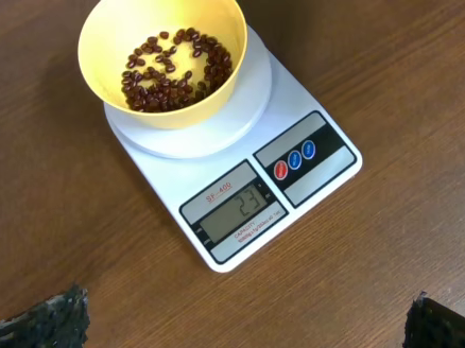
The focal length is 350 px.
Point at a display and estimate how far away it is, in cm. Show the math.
Position in the image: (245, 203)
Opposite edges: (207, 232), (259, 193)
Size in pixels = sqrt((259 - 207)**2 + (232 - 193)**2) = 65 px
Real size ~ 5.1 cm
Distance = focal length * real size / size in pixels = 350 * 5.1 / 65 = 27.5 cm
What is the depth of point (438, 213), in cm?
28.4
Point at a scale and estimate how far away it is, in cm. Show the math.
Position in the image: (241, 170)
Opposite edges: (158, 195), (302, 87)
Size in pixels = sqrt((302 - 158)**2 + (195 - 87)**2) = 180 px
Real size ~ 15.2 cm
Distance = focal length * real size / size in pixels = 350 * 15.2 / 180 = 29.6 cm
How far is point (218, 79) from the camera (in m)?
0.27
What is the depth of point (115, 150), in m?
0.31
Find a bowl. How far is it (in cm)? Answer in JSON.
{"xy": [122, 21], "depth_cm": 26.6}
